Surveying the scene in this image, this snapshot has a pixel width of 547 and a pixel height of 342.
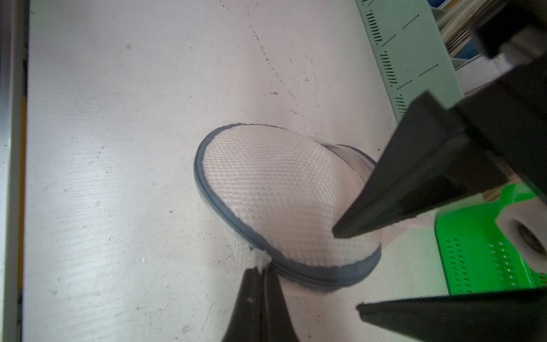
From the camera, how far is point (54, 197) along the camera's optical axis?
14.8 centimetres

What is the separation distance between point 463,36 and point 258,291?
43.9 centimetres

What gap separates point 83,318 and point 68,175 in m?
0.102

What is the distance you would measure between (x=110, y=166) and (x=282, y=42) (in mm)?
258

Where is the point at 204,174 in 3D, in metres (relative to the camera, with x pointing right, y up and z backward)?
(-0.041, -0.002, -0.130)

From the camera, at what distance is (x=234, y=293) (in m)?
0.183

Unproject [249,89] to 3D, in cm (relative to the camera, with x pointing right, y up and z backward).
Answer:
(-1.9, 9.3, -23.7)

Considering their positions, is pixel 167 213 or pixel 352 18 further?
pixel 352 18

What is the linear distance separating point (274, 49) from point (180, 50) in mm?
125

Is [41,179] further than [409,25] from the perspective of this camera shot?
No

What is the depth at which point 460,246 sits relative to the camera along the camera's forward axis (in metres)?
0.285

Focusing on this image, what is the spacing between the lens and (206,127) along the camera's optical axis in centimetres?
20.5

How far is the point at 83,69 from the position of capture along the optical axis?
0.564ft

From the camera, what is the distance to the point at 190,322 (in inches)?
6.51

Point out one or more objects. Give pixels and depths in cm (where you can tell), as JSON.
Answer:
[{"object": "white tabletop", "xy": [118, 118], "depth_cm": 17.5}, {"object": "laundry bag", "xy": [275, 192]}]

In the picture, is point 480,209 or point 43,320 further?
point 480,209

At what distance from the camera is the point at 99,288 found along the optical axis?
0.483ft

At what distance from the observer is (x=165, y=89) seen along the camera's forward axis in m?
0.197
